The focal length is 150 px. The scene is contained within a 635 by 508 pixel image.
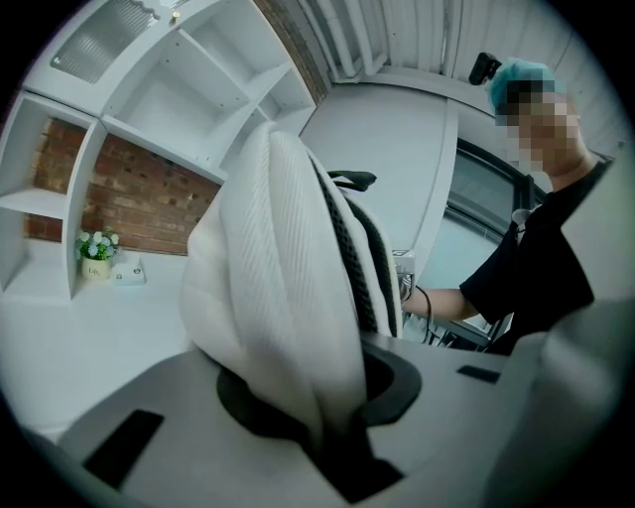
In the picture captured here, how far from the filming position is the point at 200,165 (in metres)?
0.381

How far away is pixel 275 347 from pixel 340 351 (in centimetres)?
3.2

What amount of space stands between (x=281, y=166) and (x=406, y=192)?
0.924 m

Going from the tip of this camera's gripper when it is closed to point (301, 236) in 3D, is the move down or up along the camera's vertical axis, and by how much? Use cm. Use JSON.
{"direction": "up", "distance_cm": 6.1}

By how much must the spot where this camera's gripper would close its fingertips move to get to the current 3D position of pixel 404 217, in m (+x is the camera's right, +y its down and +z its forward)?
(0.478, -0.249, 0.652)

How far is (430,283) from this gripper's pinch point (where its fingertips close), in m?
1.261

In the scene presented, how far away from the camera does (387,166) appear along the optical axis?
2.668ft

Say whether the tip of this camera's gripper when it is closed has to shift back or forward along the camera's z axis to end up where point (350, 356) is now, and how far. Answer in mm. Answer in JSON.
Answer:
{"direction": "back", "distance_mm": 44}

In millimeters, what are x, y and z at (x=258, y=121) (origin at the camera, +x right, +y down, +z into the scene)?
(-261, -581, 512)

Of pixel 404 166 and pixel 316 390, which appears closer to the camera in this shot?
pixel 316 390

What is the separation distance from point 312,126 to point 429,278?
1.570 metres

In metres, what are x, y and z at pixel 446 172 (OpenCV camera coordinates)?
(0.785, -0.490, 0.677)

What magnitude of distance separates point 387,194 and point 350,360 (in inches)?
36.47

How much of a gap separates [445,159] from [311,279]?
1.180 meters

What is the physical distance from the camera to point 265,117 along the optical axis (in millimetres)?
478

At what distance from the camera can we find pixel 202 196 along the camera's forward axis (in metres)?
0.670

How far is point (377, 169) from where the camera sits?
835 millimetres

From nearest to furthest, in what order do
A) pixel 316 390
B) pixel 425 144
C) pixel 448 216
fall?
1. pixel 316 390
2. pixel 425 144
3. pixel 448 216

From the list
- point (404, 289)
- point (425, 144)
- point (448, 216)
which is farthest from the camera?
point (448, 216)

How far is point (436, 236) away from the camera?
685 mm

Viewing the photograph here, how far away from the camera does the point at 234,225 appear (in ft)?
0.235

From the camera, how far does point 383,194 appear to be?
2.667 feet

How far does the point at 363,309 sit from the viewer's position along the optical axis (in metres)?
0.093

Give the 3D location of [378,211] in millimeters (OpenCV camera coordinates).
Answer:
(353, -237, 818)

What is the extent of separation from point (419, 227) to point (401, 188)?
0.258 metres
